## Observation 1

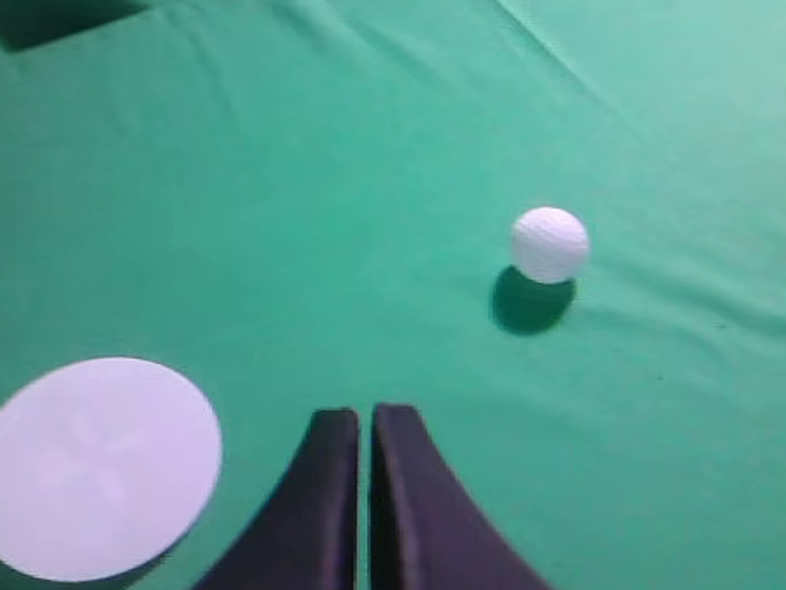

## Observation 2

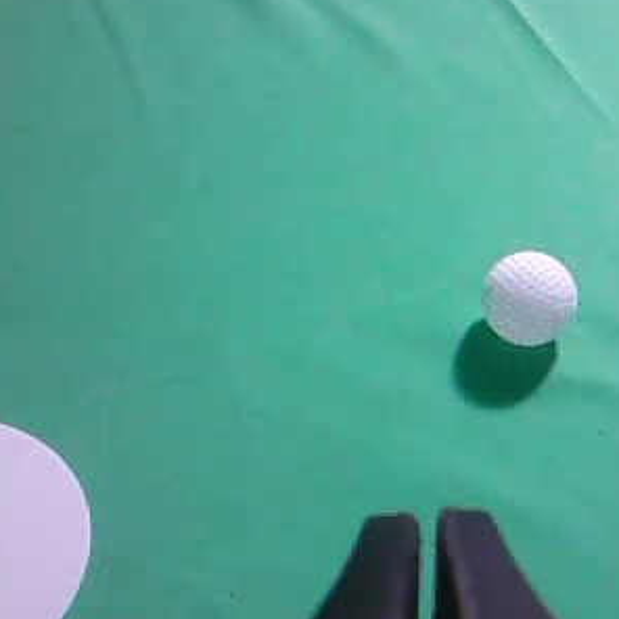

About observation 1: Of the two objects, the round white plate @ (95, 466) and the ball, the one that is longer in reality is the round white plate.
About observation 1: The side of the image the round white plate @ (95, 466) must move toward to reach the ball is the right.
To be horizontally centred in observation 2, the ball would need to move left.
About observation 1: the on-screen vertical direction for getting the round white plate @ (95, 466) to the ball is up
